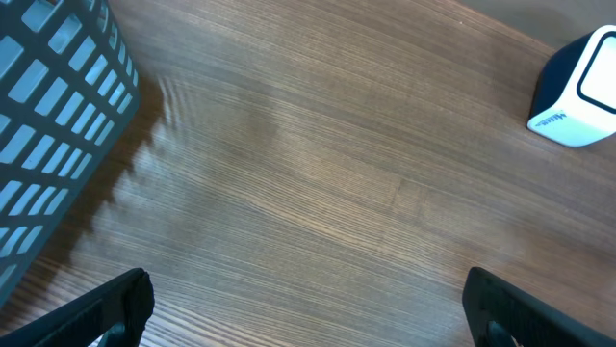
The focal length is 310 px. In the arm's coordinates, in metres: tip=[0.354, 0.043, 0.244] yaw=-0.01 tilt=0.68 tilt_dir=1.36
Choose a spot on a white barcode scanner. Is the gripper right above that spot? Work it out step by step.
White barcode scanner: pixel (574, 102)
Where the gripper would land: (270, 251)
Offset right in the image ≈ 0.352 m
Offset up in the image ≈ 0.176 m
Image right, in the arm's axes = (cos(yaw), sin(yaw)) = (cos(-0.01), sin(-0.01)) = (1.000, -0.010)
Image up, in the arm's axes = (-sin(yaw), cos(yaw)) = (0.010, 1.000)
Move = offset right × image right + offset up × image up = 0.352 × (1.000, -0.010) + 0.176 × (0.010, 1.000) = (0.354, 0.172) m
Goal = tip + move = (0.354, 0.043) + (0.354, 0.172) = (0.708, 0.215) m
Distance to move = √(0.354² + 0.172²) = 0.394 m
Lined up (within 0.02 m)? 0.394 ≥ 0.02, so no
